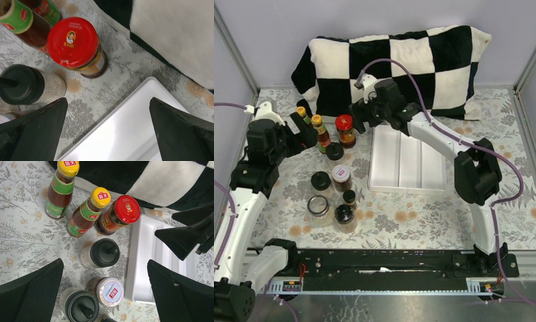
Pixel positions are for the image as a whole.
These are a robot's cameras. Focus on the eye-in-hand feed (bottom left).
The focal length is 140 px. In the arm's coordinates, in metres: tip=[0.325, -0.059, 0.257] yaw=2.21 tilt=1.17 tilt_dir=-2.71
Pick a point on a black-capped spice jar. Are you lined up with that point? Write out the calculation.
Black-capped spice jar: at (102, 253)
Spot straight below the gripper: (64, 271)
Error right in the picture ≈ 0.056 m
Error up in the picture ≈ 0.035 m
Picture right, in the arm's axes = (cos(yaw), sin(yaw)) = (cos(2.21), sin(2.21)) = (-0.597, 0.803)
Picture up, in the arm's axes = (-sin(yaw), cos(yaw)) = (-0.803, -0.597)
Move = error right × picture right + error up × picture up = 0.056 × (-0.597, 0.803) + 0.035 × (-0.803, -0.597) = (-0.062, 0.024) m
Target = tip + move = (0.325, -0.059) + (-0.062, 0.024) = (0.263, -0.035) m
Distance to move = √((-0.062)² + 0.024²) = 0.066 m
Lined up (within 0.02 m)? 0.066 ≥ 0.02, so no
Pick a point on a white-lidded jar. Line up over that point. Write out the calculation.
White-lidded jar: at (109, 289)
Spot straight below the gripper: (64, 271)
Error right in the picture ≈ 0.079 m
Error up in the picture ≈ -0.040 m
Picture right, in the arm's axes = (cos(yaw), sin(yaw)) = (cos(2.21), sin(2.21)) = (-0.597, 0.803)
Picture up, in the arm's axes = (-sin(yaw), cos(yaw)) = (-0.803, -0.597)
Move = error right × picture right + error up × picture up = 0.079 × (-0.597, 0.803) + (-0.040) × (-0.803, -0.597) = (-0.015, 0.087) m
Target = tip + move = (0.325, -0.059) + (-0.015, 0.087) = (0.310, 0.028) m
Distance to move = √((-0.015)² + 0.087²) = 0.088 m
Lined up before moving (within 0.02 m)? 0.088 ≥ 0.02, so no
